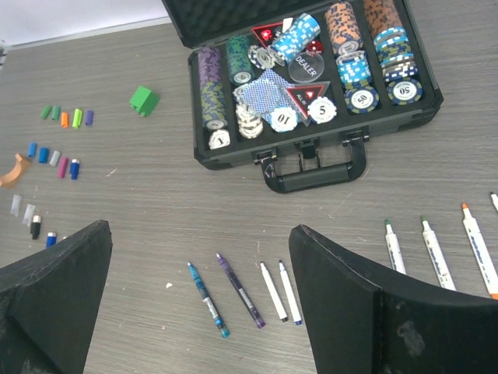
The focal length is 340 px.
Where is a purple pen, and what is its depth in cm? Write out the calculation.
Position in the image: (231, 276)
Opposite edges: (218, 253), (262, 327)
Apparent span = sqrt((262 - 218)^2 + (327 - 253)^2) = 86 px
Actual span: about 11.9 cm
Distance = focal length * actual span / apparent span = 340 * 11.9 / 86 = 47.0 cm
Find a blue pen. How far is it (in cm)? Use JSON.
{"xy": [222, 327], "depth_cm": 47.3}
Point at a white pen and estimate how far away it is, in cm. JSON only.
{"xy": [490, 278], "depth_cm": 37.9}
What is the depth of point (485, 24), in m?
0.466
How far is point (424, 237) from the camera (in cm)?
41.6
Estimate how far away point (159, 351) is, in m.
0.502
